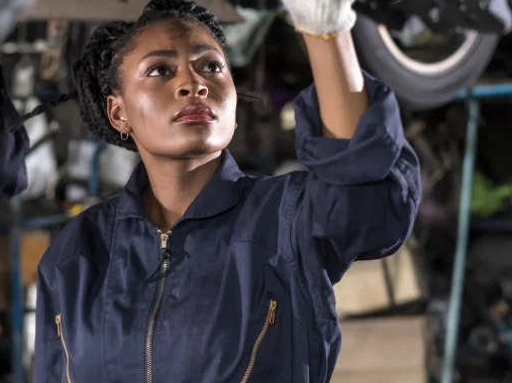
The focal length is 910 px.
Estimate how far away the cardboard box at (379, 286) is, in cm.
358.4
